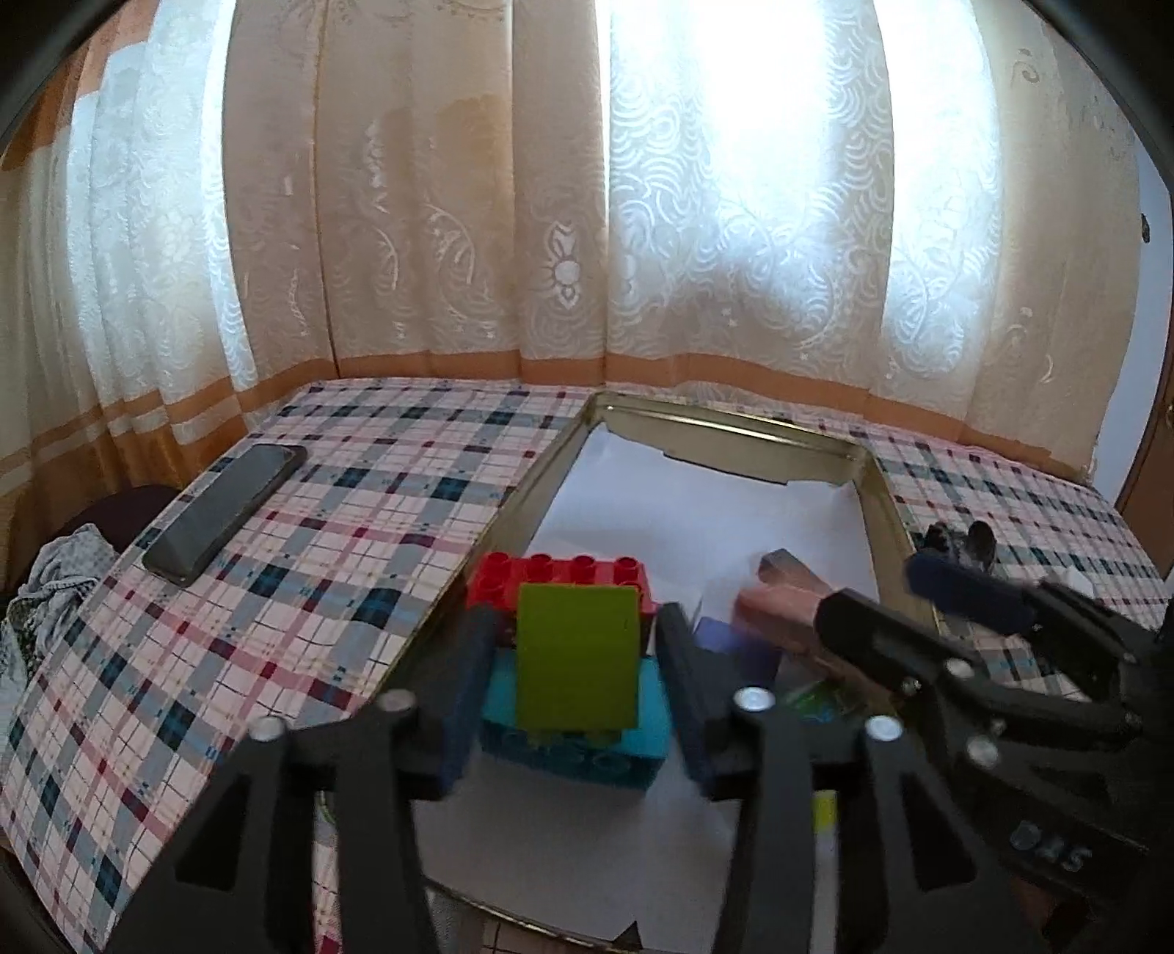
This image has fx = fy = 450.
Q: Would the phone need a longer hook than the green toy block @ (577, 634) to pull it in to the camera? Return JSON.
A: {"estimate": "yes"}
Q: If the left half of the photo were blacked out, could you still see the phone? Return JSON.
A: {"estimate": "no"}
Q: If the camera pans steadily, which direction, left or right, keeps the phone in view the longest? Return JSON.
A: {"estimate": "left"}
